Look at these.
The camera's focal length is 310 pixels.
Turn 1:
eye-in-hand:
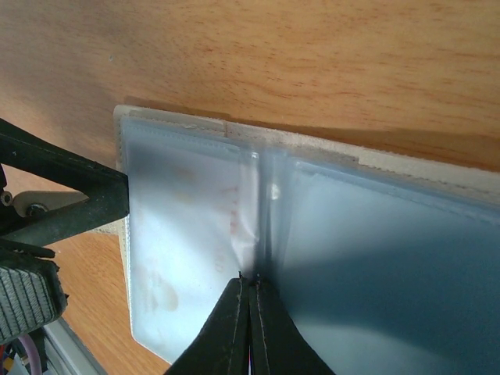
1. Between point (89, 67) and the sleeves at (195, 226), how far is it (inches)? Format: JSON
{"estimate_in": 3.7}
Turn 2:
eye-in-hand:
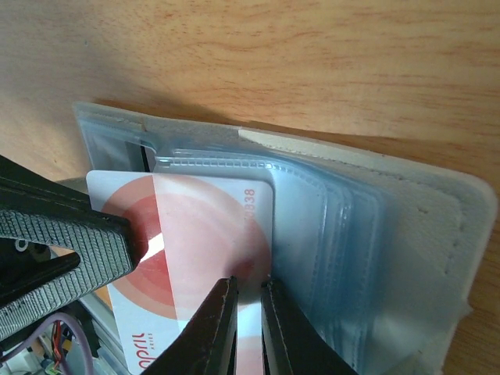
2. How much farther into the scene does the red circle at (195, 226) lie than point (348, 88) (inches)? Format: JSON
{"estimate_in": 1.0}
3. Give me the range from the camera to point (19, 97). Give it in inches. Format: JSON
{"estimate_in": 8.2}
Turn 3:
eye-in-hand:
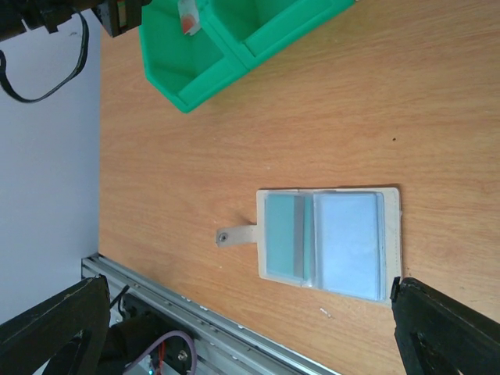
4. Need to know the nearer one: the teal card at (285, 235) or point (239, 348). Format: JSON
{"estimate": "teal card at (285, 235)"}
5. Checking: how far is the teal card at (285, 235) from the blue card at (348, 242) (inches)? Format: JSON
{"estimate_in": 2.8}
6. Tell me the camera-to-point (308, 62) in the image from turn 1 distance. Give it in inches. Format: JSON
{"estimate_in": 2.9}
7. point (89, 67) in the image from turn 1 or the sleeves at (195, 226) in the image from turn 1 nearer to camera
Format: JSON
{"estimate": "sleeves at (195, 226) in the image from turn 1"}
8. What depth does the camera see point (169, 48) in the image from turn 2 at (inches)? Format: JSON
{"estimate_in": 3.7}
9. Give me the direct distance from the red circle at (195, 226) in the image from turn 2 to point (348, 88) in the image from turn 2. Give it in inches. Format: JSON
{"estimate_in": 2.1}
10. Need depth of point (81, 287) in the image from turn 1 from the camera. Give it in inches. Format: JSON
{"estimate_in": 8.0}
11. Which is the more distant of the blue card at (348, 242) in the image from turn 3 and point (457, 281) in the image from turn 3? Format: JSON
{"estimate": "blue card at (348, 242) in the image from turn 3"}
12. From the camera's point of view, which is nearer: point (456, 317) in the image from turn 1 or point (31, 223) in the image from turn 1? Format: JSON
{"estimate": "point (456, 317) in the image from turn 1"}
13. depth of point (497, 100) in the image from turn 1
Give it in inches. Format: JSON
{"estimate_in": 2.1}
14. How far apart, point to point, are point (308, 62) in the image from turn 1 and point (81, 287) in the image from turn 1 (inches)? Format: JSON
{"estimate_in": 8.1}
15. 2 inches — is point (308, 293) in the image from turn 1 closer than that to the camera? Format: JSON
{"estimate": false}
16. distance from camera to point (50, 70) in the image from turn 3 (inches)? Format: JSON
{"estimate_in": 25.0}
